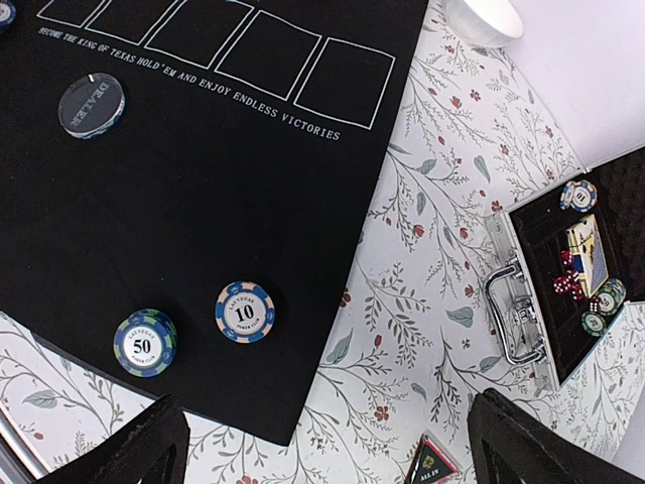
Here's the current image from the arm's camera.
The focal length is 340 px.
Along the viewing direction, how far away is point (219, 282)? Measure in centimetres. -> It's roughly 23.5 centimetres from the lens.
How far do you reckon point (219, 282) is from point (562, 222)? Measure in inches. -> roughly 15.2 inches
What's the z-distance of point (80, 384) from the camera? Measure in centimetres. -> 19.0 centimetres from the camera.
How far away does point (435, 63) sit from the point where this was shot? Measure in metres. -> Close to 0.351 metres.
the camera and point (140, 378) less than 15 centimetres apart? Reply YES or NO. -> NO.
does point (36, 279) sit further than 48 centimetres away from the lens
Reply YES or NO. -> NO.
